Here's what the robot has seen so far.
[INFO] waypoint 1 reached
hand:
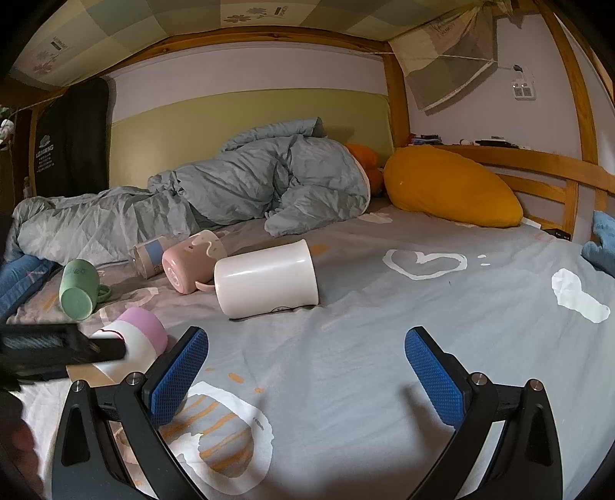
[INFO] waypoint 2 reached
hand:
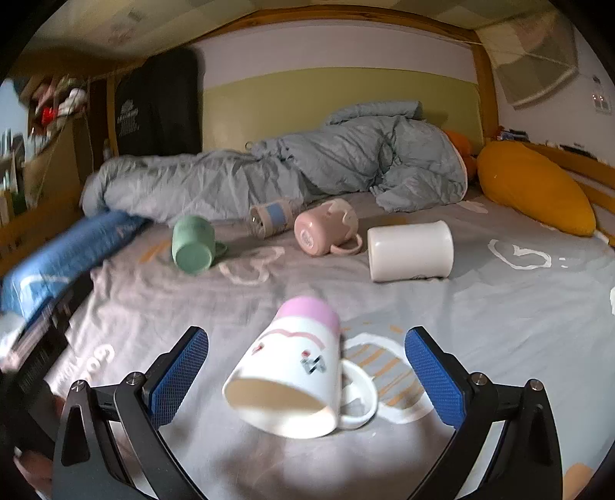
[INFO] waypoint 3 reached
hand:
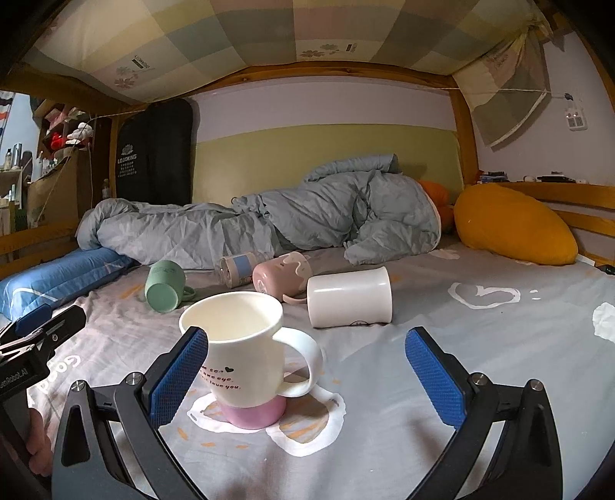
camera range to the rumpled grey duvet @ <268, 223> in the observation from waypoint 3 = 75.6cm
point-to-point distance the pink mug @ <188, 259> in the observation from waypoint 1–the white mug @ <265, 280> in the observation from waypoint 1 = 15.8cm
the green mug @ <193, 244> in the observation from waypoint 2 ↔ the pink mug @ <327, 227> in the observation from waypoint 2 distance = 23.1cm
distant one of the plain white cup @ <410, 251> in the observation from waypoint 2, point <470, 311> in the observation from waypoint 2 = The plain white cup @ <410, 251> in the observation from waypoint 2
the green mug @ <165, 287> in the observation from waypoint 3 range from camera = 39.5cm
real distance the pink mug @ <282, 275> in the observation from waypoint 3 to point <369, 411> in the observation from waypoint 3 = 28.8cm
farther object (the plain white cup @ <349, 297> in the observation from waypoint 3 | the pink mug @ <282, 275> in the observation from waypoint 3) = The pink mug
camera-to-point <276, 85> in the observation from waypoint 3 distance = 94.8cm
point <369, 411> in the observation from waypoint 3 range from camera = 16.5cm
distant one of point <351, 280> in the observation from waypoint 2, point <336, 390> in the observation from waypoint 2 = Point <351, 280> in the observation from waypoint 2
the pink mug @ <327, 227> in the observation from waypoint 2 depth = 38.7cm
